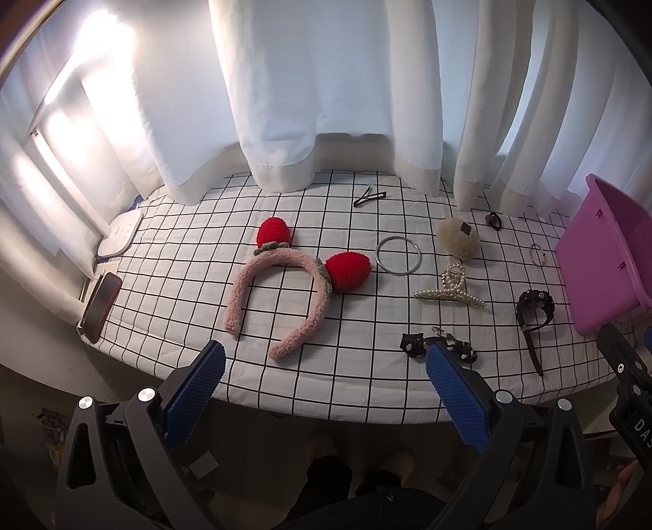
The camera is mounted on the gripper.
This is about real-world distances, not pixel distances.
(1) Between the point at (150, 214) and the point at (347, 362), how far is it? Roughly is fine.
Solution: 570 mm
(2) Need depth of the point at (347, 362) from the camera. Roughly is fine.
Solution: 310 mm
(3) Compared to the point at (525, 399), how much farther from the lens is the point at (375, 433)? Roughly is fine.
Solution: 609 mm
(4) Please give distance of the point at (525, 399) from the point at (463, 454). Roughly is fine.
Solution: 840 mm
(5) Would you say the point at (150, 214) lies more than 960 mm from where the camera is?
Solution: no
